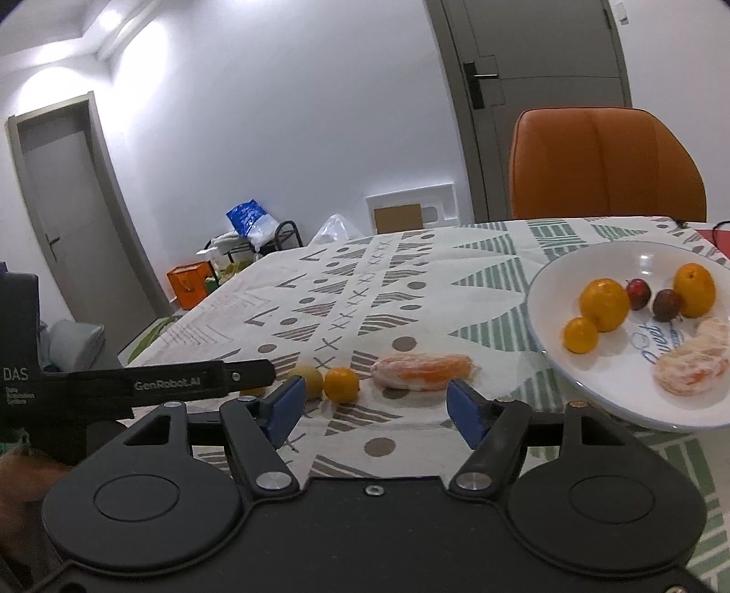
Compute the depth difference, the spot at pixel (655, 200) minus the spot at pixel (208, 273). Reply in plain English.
I'd say -1689 mm.
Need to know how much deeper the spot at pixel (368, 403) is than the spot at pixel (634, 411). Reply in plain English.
108 mm more distance.
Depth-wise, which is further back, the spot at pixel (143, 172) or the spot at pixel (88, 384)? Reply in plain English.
The spot at pixel (143, 172), it's more distant.
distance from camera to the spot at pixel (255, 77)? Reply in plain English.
Looks like 1503 mm.
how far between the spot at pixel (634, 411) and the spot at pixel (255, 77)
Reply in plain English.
They're about 2047 mm apart.
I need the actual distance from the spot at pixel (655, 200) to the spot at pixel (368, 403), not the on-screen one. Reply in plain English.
About 733 mm, straight-line.
